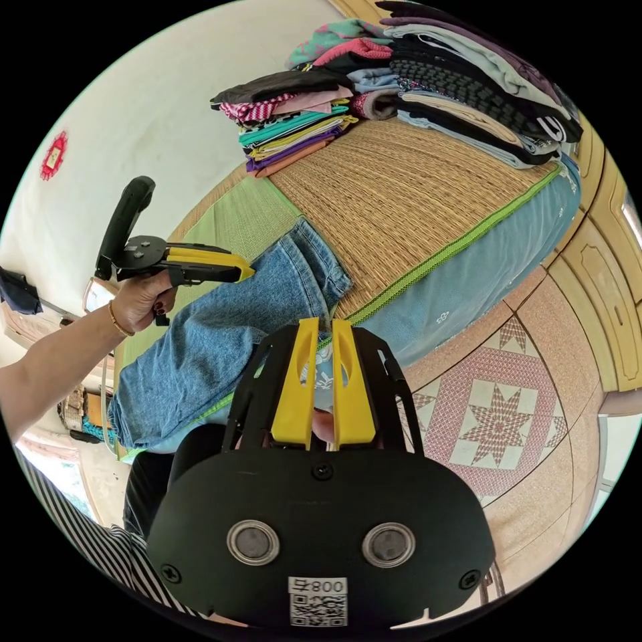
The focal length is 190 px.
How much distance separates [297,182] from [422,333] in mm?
473

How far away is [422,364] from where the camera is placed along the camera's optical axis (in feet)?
2.31

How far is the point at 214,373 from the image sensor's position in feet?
0.95

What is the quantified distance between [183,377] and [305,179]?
54.8cm

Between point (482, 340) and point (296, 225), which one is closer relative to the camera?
point (296, 225)

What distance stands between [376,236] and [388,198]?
93 millimetres

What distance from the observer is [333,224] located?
298 mm

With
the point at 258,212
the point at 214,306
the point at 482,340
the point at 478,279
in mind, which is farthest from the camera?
the point at 482,340

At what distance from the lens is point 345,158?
0.37m

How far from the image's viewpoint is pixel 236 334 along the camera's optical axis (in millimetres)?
282

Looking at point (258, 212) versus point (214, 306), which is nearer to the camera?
point (214, 306)

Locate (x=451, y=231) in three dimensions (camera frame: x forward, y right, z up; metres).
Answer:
(0.202, 0.176, 0.131)

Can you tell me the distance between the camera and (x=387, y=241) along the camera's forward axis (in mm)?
239

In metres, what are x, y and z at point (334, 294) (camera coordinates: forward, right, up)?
(0.243, 0.014, 0.042)

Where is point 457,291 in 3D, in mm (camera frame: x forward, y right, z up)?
(226, 193, 51)

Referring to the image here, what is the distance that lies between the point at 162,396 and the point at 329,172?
706 mm

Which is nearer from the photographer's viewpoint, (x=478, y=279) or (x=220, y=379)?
(x=478, y=279)

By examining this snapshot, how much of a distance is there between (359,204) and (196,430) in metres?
0.52

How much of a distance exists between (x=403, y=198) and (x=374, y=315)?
0.21 meters

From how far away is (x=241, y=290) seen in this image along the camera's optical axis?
32.5cm

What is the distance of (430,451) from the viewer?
1.973ft

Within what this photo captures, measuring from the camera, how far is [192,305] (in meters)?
0.39

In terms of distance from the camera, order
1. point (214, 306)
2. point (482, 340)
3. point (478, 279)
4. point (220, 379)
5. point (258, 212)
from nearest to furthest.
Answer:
1. point (478, 279)
2. point (220, 379)
3. point (214, 306)
4. point (258, 212)
5. point (482, 340)
